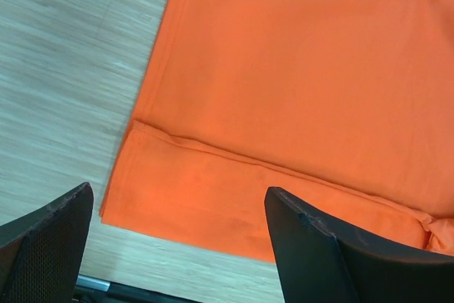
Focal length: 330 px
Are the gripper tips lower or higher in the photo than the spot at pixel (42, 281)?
higher
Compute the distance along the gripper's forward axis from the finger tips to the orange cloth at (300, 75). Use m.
0.196 meters
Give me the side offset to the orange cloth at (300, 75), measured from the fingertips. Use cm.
12.1 centimeters to the right
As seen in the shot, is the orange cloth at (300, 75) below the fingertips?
no
